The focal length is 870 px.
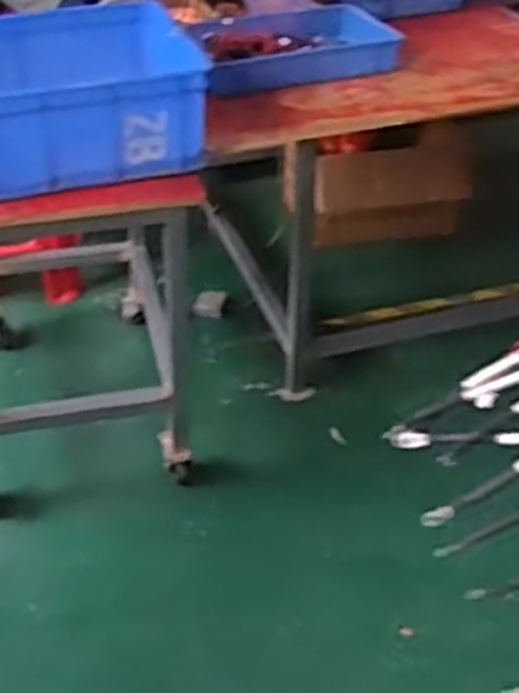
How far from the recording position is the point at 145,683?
154.9cm

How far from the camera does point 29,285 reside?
232.4cm

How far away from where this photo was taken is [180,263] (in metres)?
1.548

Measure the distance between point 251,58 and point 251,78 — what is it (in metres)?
0.042

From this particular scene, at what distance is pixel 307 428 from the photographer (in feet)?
6.667

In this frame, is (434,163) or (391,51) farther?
(434,163)

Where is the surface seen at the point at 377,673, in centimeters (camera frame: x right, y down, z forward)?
(19.1, 53.6, 159.0)

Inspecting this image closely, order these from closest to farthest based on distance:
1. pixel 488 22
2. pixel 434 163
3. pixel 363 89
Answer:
pixel 363 89 < pixel 488 22 < pixel 434 163

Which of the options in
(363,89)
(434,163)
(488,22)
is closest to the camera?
(363,89)

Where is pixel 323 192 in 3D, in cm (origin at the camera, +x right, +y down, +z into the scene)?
(17.4, -42.5, 238.7)

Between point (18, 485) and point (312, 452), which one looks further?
point (312, 452)

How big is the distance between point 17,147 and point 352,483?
3.200ft

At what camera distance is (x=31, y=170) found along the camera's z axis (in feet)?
4.533

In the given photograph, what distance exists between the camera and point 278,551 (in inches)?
68.43

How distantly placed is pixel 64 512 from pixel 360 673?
617 mm

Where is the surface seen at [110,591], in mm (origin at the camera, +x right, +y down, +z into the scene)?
(-279, 443, 1670)

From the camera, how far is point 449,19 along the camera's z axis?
6.575 feet

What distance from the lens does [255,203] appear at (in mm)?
2372

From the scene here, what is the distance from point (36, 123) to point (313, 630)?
100.7cm

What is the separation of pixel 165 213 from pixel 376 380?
0.713 meters

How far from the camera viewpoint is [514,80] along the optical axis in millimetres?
1746

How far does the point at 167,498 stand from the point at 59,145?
0.769 meters

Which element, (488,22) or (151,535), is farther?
(488,22)
